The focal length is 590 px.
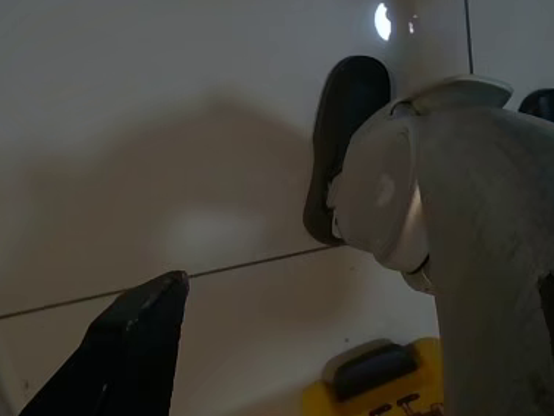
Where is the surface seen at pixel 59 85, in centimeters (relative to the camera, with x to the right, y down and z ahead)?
(-19.6, -11.0, 55.4)

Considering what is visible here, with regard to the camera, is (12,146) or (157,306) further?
(12,146)

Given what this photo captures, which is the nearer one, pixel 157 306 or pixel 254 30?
pixel 157 306

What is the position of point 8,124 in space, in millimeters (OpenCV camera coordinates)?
(-242, -75, 553)

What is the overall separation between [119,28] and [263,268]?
26.3 cm

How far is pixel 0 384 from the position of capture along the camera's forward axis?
600 millimetres

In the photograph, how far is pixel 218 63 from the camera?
56.2 centimetres

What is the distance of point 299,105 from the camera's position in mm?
577

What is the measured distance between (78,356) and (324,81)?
519mm

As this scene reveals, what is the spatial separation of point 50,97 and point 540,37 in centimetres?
48.3

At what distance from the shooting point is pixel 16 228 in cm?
57.1

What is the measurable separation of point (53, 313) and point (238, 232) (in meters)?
0.200

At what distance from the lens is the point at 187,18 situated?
552 mm

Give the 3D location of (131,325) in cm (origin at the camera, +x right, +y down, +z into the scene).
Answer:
(-2.1, 1.7, 8.6)

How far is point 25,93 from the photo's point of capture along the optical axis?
55.1 centimetres

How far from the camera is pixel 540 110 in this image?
584 millimetres

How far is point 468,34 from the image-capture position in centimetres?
58.4

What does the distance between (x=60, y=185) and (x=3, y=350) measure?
0.177 metres

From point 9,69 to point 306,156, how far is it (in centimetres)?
27.9

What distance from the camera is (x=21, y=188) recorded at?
56.5 centimetres
